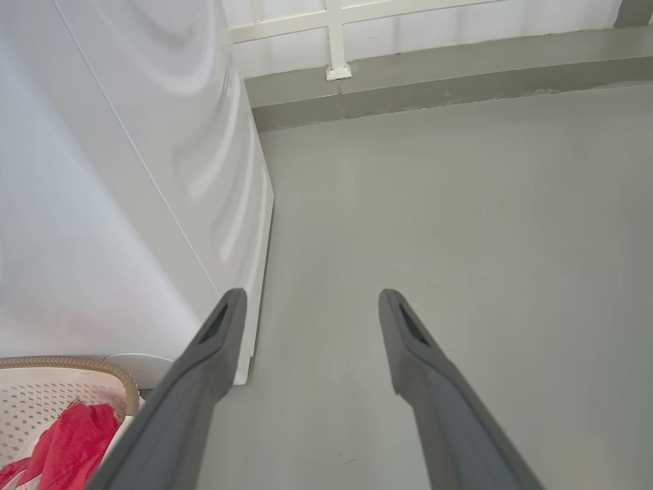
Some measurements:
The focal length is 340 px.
Q: How far away from the viewer does the spot at pixel (494, 311) sit? Report lengths in mm.
A: 522 mm
Q: I want the one farther from the camera, the spot at pixel (518, 152) or the spot at pixel (272, 113).
A: the spot at pixel (272, 113)
Q: The spot at pixel (530, 407) and the spot at pixel (592, 235): which of them is farther from the lens?
A: the spot at pixel (592, 235)
